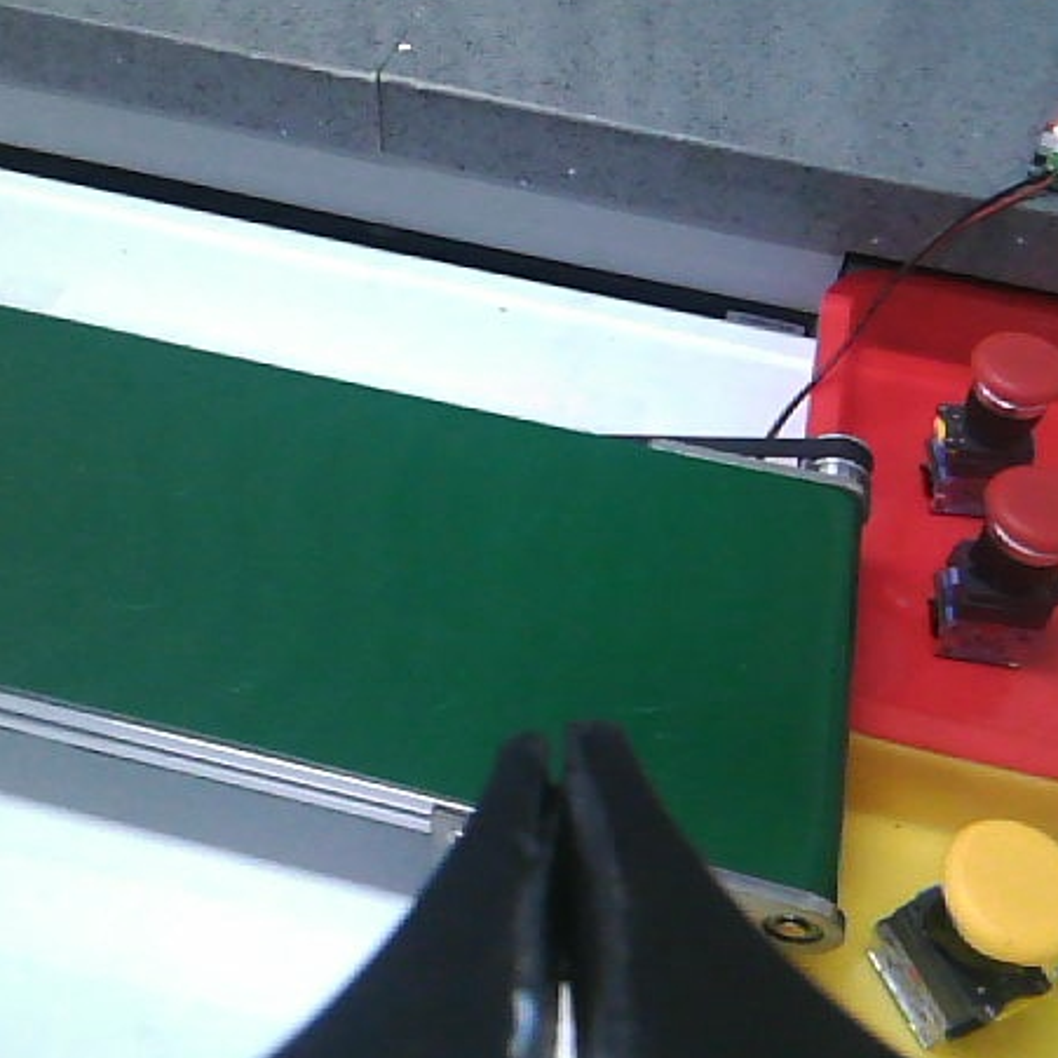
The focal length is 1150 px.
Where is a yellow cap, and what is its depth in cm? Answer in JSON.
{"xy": [1014, 890], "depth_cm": 29.8}
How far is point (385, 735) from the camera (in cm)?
32.5
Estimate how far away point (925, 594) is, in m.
0.453
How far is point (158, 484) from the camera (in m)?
0.376
